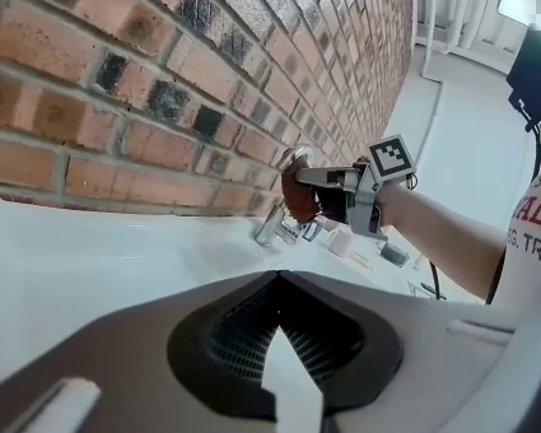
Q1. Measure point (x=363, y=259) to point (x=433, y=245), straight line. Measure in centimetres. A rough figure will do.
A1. 68

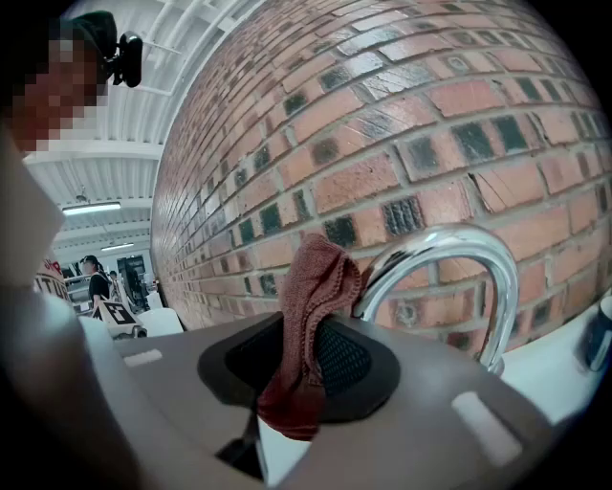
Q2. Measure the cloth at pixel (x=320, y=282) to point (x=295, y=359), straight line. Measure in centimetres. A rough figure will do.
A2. 6

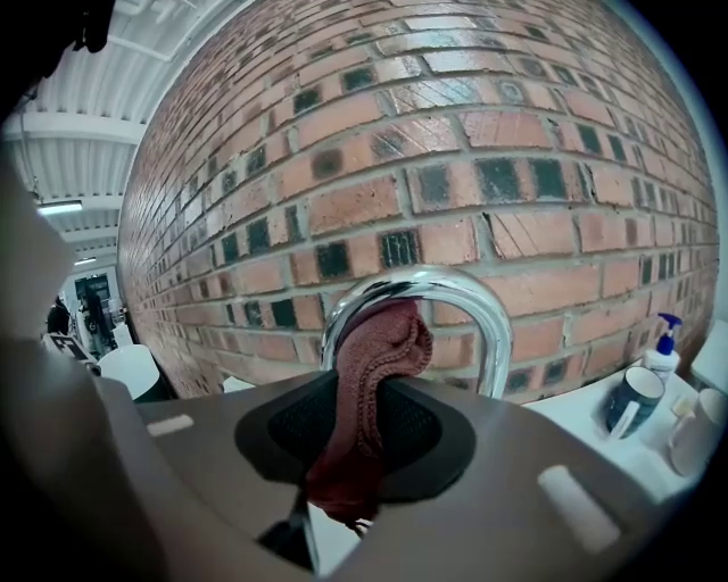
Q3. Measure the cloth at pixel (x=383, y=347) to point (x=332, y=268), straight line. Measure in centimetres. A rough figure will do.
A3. 13

